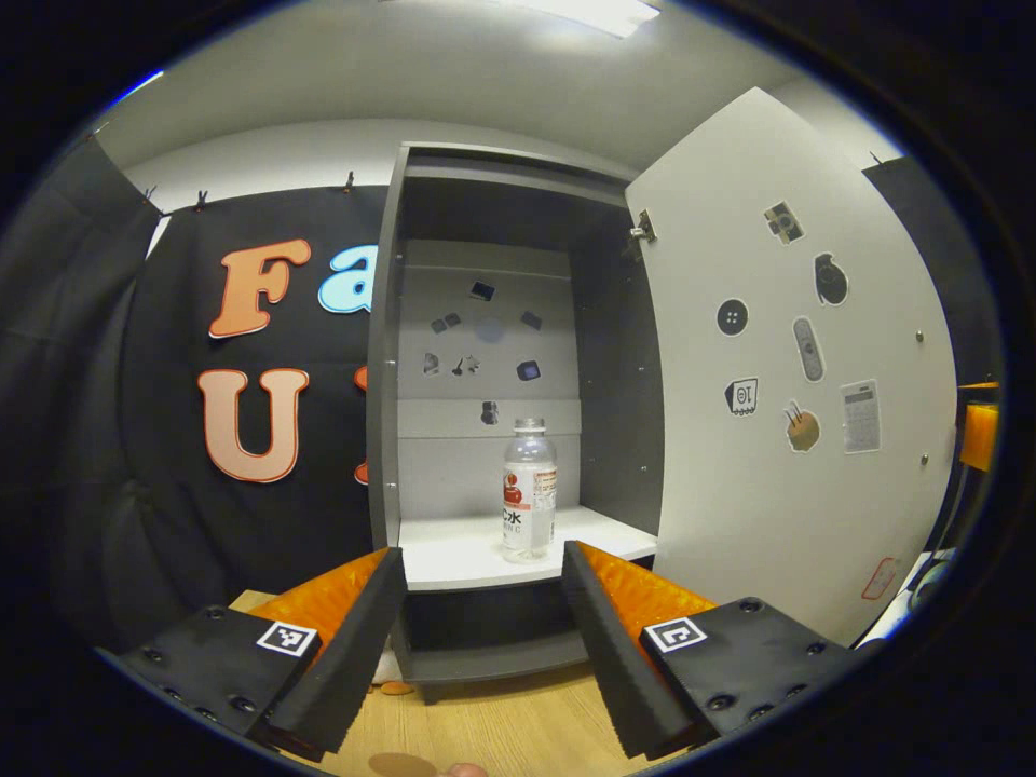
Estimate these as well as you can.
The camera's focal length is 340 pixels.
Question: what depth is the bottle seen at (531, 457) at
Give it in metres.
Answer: 0.382

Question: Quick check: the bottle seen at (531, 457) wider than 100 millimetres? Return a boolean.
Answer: False

